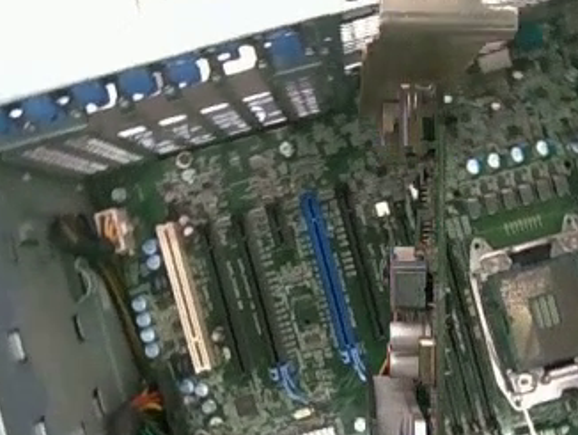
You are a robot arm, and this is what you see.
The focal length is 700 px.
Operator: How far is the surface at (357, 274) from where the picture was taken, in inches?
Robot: 15.6 in.
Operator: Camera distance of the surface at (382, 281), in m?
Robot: 0.397 m.
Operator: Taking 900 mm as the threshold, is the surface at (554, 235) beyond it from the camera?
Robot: Nope.
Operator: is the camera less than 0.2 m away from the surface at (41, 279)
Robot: Nope.
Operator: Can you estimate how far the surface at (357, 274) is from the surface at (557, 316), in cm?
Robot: 11.9 cm.
